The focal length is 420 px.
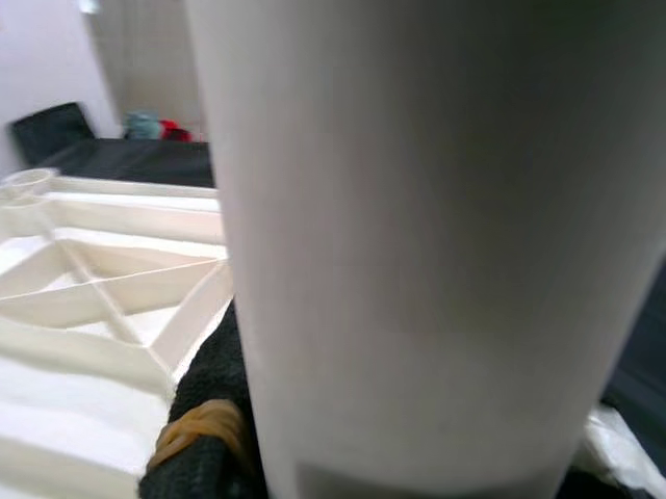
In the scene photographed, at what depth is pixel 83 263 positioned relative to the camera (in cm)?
34.5

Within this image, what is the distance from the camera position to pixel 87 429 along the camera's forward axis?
0.701 ft

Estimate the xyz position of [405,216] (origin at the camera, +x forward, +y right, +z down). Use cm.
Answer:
(5.1, 0.9, -0.4)

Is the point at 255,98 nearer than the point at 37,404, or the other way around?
the point at 255,98

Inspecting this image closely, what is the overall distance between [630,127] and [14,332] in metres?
0.317

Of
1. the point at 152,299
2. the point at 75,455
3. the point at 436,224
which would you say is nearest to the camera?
the point at 436,224

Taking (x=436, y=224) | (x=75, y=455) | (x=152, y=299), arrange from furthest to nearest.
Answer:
(x=152, y=299), (x=75, y=455), (x=436, y=224)

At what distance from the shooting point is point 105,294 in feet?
0.917

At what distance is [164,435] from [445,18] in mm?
70

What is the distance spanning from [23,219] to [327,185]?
1.455 ft

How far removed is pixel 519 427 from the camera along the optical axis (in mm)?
64

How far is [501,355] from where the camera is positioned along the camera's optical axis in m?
0.057

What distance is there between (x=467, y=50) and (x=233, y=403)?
0.061 m

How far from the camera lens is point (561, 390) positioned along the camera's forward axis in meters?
0.062

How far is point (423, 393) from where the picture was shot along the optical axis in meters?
0.061

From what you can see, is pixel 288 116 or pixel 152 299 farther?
pixel 152 299

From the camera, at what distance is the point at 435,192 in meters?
0.049

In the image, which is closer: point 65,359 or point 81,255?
point 65,359

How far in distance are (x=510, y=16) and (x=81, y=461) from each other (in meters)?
0.245

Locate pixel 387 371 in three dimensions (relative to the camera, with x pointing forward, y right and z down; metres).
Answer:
(0.060, 0.008, 0.018)

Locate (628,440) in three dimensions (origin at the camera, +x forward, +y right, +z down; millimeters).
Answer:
(68, 47, 31)

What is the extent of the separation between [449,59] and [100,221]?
1.321 ft

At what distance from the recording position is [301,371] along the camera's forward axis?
0.212ft
